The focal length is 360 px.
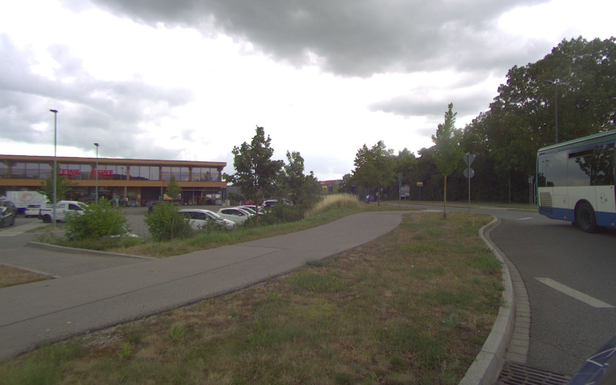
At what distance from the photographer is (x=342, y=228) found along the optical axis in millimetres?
12667

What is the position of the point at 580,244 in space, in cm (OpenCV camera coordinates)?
(675, 124, 875)

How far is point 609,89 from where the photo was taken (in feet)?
115

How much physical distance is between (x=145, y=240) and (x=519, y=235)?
11.2m

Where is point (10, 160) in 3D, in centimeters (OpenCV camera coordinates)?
(-4847, -508, 5852)

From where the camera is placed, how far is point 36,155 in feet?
189

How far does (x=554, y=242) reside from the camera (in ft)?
30.2

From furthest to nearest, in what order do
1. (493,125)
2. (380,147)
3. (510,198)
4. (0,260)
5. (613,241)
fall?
(510,198) → (493,125) → (380,147) → (613,241) → (0,260)

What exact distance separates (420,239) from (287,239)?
11.7 feet

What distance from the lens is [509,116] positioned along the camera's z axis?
123ft

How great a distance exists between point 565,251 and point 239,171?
1631 centimetres

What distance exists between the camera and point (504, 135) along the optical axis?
4069 cm

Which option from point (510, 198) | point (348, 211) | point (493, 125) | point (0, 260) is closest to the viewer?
point (0, 260)

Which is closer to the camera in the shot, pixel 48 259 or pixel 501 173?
pixel 48 259

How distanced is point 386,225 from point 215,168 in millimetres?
62623

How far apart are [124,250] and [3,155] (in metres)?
64.7

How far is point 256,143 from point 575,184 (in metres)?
14.6

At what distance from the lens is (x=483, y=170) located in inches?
1830

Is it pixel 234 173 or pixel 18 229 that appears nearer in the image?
pixel 234 173

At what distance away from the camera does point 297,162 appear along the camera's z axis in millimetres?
34774

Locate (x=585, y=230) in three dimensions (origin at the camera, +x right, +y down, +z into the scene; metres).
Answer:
(8.76, 1.17, 11.14)

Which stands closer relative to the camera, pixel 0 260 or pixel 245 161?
pixel 0 260

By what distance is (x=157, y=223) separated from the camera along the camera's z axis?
12112mm
